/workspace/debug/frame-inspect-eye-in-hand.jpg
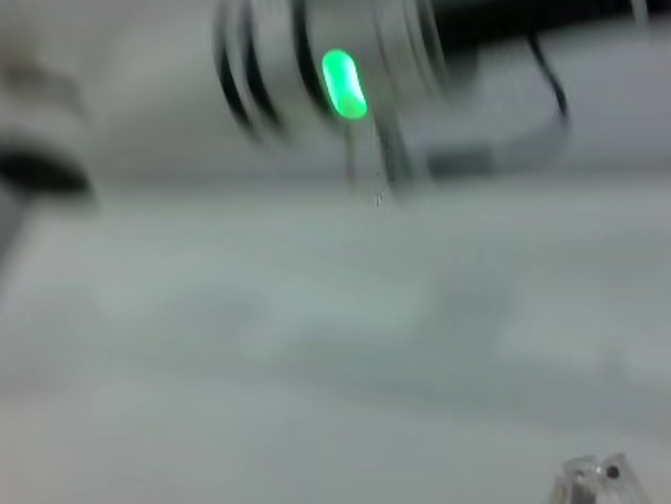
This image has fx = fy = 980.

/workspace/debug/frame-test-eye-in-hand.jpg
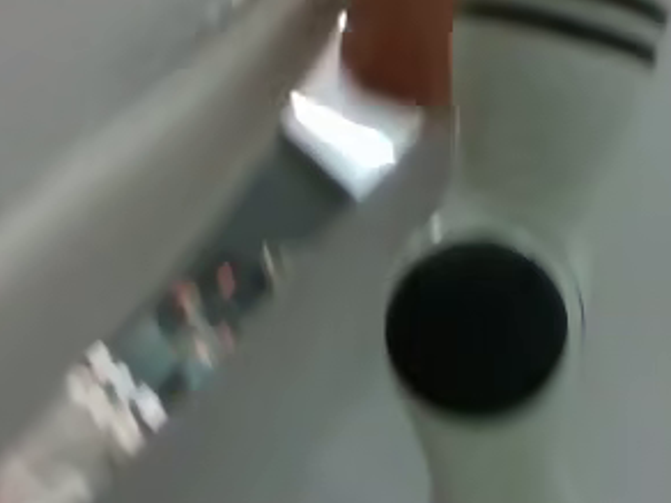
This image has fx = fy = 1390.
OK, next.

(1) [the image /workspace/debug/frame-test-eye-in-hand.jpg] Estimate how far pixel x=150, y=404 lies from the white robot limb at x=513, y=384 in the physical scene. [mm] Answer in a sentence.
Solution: It comes to 382 mm.
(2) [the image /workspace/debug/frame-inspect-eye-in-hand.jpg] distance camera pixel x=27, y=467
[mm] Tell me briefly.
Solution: About 436 mm.
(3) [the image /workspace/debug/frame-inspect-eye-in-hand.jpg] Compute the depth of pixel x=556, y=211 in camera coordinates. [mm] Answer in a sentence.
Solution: I'd estimate 644 mm.
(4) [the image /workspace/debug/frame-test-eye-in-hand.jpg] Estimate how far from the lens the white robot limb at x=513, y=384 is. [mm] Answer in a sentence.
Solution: The camera is 419 mm from the white robot limb at x=513, y=384.
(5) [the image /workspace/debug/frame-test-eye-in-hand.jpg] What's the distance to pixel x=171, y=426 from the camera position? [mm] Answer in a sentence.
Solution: It's 764 mm away.
